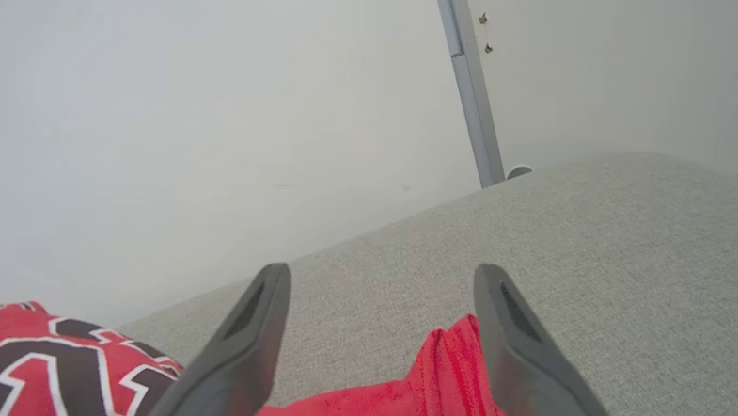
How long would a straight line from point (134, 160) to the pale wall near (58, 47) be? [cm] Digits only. 14.0
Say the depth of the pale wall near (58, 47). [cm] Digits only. 51.3
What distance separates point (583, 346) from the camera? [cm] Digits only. 23.4
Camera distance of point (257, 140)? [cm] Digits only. 57.9
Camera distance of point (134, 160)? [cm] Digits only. 56.4
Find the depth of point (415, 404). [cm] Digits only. 22.7
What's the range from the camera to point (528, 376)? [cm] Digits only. 7.7
